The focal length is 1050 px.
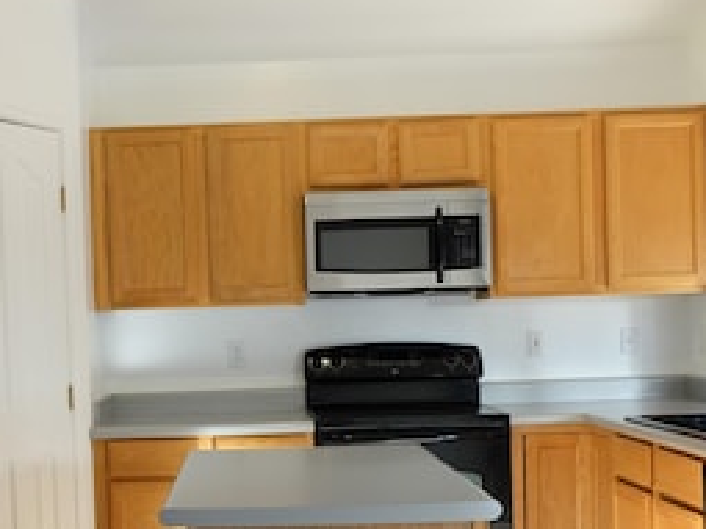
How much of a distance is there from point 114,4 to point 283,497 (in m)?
2.68

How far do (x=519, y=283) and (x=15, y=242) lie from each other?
84.5 inches

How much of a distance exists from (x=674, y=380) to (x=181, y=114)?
8.27 feet

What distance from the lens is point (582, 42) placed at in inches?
196

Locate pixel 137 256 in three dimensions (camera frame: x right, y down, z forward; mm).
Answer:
(-918, -39, 4402)

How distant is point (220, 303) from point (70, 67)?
1.14 meters

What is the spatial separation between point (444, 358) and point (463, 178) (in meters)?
0.79

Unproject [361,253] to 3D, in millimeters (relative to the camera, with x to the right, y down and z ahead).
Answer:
(24, -41, 4527)

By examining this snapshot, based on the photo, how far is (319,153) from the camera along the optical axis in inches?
180

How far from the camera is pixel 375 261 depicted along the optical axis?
453 cm

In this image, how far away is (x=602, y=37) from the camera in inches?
195

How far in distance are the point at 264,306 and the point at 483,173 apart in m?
1.09

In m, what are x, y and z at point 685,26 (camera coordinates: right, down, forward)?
(1.39, -1.00, 4.96)

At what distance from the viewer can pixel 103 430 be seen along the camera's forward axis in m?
4.02

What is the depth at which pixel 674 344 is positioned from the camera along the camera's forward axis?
5.05 meters

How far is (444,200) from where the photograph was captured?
4582mm

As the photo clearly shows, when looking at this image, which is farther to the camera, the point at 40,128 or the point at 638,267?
the point at 638,267

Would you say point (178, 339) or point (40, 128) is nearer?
point (40, 128)

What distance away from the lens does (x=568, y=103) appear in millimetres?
5009

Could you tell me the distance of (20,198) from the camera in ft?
12.3
